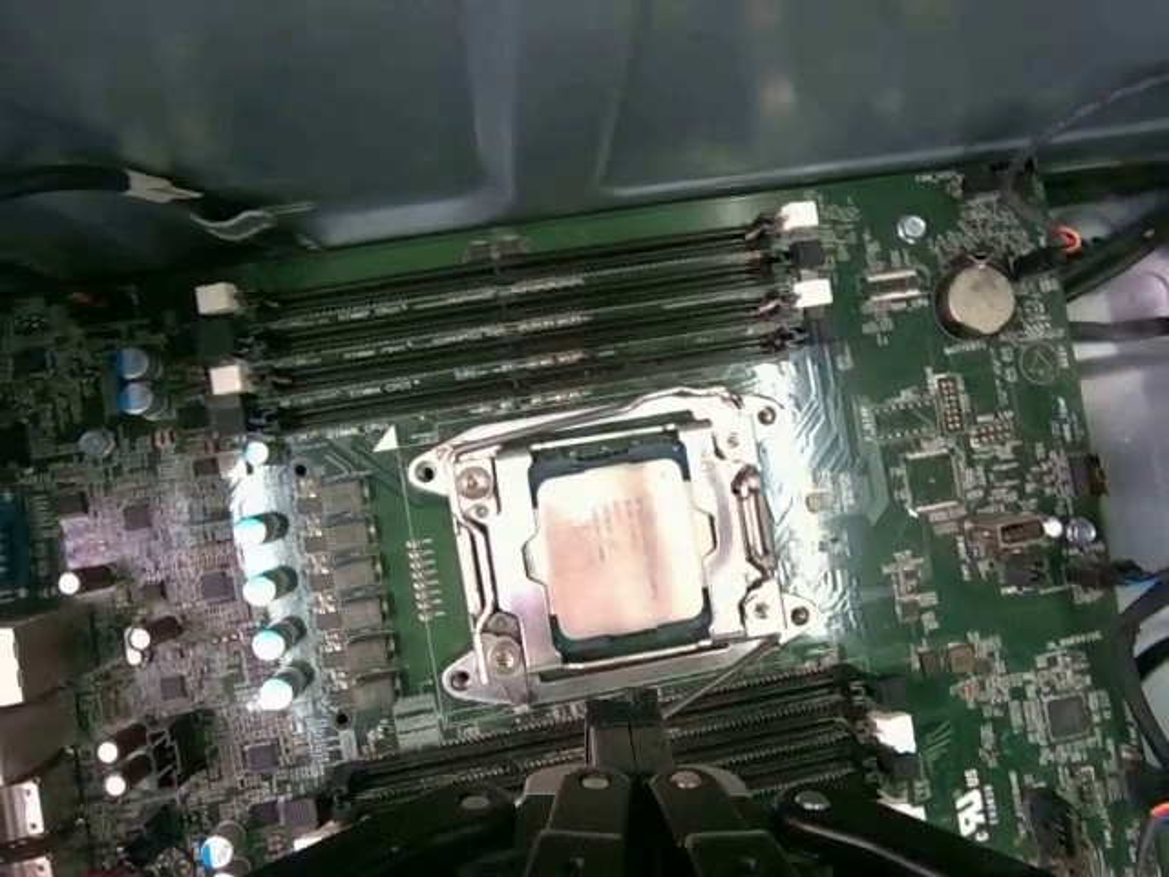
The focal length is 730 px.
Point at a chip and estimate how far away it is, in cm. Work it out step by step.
Location: (1069, 717)
Opposite edges: (1047, 722), (1090, 711)
Apparent span = sqrt((1090 - 1047)^2 + (722 - 711)^2) = 44 px
Real span ≈ 1.3 cm
Depth = focal length * real span / apparent span = 730 * 1.3 / 44 = 21.6 cm
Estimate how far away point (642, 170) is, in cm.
18.2
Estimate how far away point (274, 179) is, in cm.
15.8
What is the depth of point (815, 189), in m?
0.205
